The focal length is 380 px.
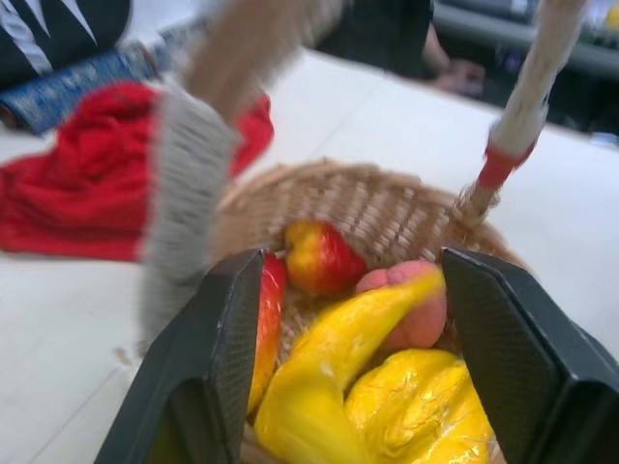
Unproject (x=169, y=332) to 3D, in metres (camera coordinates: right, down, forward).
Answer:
(-0.025, 0.017, 0.067)

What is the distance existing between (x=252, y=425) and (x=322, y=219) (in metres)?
0.15

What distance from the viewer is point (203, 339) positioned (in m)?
0.06

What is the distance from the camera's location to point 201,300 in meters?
0.07

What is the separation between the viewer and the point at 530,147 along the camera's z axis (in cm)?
19.6

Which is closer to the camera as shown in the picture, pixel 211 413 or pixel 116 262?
pixel 211 413

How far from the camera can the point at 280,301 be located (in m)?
0.26

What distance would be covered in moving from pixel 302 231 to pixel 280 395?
0.393 feet

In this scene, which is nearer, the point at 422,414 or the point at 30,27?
the point at 422,414

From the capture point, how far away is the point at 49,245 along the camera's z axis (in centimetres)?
32.0

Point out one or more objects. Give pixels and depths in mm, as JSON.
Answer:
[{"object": "banana", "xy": [330, 368], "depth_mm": 205}]

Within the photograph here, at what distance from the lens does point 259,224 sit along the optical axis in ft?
0.84

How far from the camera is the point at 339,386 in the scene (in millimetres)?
205

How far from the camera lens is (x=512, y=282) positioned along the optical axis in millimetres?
73

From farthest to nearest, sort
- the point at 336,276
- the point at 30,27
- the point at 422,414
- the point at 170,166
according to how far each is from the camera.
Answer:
the point at 30,27 → the point at 336,276 → the point at 422,414 → the point at 170,166

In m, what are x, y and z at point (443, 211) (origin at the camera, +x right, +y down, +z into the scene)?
(0.089, -0.015, 0.252)

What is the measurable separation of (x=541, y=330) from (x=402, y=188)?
0.20 m

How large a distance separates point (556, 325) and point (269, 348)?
182 mm
